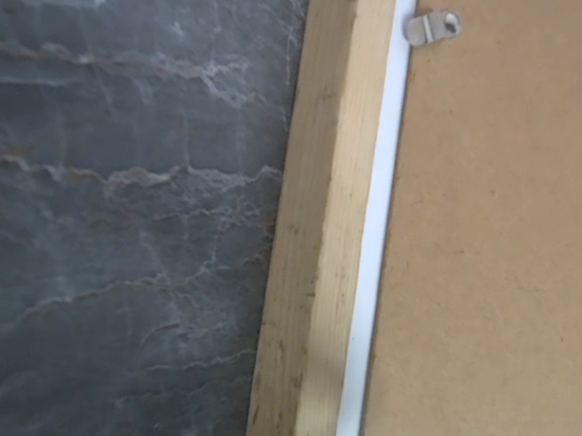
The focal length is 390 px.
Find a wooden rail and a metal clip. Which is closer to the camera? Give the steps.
Wooden rail: pixel (308, 288), depth ≈ 9.3 cm
Metal clip: pixel (432, 27), depth ≈ 11.7 cm
Comparison: 9.3 < 11.7
Closer: wooden rail
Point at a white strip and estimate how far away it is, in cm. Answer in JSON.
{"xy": [368, 288], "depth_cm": 11.7}
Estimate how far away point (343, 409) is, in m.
0.114
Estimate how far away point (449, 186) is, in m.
0.129
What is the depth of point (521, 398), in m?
0.144
